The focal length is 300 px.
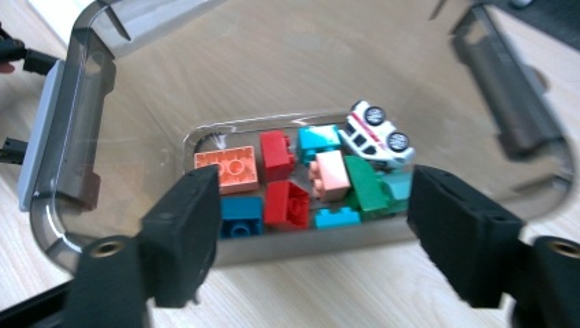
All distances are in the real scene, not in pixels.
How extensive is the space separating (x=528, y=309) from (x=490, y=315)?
212 millimetres

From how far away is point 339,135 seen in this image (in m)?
0.25

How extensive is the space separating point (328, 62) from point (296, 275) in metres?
0.22

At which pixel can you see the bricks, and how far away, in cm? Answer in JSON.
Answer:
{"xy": [278, 205], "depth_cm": 21.9}

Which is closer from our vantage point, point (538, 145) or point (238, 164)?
point (538, 145)

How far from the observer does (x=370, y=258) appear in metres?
0.24

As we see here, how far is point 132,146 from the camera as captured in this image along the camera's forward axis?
0.19 m

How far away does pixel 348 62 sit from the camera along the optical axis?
0.33m

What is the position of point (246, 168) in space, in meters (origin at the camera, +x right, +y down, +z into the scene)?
(-0.035, 0.004, 0.242)

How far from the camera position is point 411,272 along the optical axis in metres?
0.24

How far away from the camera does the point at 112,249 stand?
65mm

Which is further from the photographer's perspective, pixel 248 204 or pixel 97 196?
pixel 248 204

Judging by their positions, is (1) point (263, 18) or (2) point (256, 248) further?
(1) point (263, 18)

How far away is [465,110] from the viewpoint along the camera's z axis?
7.63 inches

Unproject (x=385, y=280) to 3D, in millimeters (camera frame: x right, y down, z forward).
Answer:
(75, 92, 232)

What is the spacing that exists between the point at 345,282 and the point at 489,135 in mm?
143

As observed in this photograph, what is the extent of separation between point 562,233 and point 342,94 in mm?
228

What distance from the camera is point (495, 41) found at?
17.3 cm
